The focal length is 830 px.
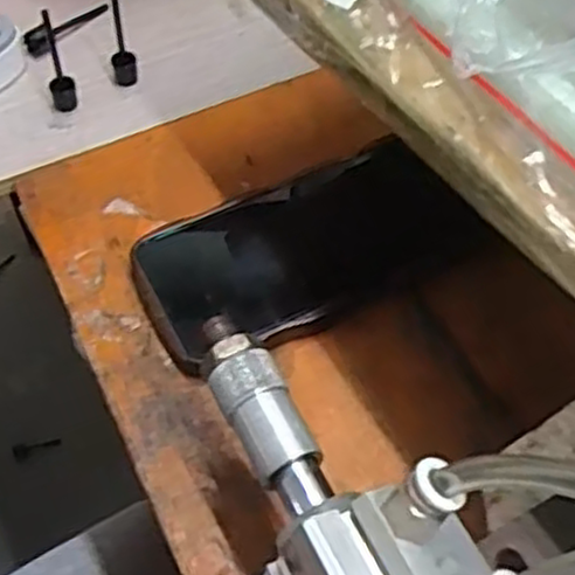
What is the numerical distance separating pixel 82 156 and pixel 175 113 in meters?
0.060

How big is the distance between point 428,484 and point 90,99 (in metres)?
0.333

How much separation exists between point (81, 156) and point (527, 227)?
0.279m

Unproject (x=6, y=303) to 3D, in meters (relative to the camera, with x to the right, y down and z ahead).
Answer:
(-0.433, 0.024, 1.250)

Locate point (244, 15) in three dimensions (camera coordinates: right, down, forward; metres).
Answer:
(-0.027, -0.173, 0.518)

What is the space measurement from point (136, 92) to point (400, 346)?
0.222m

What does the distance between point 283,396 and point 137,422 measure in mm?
97

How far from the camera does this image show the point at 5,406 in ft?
3.732

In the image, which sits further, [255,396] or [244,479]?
[244,479]

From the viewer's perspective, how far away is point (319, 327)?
37.0 centimetres

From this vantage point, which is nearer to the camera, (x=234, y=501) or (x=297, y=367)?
(x=234, y=501)

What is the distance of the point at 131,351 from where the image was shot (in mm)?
368

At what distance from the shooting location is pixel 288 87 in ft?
1.556

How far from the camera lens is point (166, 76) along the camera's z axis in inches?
19.07

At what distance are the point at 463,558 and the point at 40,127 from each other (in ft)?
1.094

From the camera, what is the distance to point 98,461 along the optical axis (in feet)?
3.693

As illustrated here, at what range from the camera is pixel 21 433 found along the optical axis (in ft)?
3.693

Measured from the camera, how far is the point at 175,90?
476 mm

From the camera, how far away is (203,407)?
0.352 meters

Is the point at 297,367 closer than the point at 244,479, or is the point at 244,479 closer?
the point at 244,479

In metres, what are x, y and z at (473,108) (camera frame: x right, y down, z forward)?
(0.056, -0.055, 0.255)

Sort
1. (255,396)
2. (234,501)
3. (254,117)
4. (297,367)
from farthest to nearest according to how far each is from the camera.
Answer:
(254,117)
(297,367)
(234,501)
(255,396)

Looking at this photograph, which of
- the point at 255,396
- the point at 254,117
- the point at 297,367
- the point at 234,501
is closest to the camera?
the point at 255,396
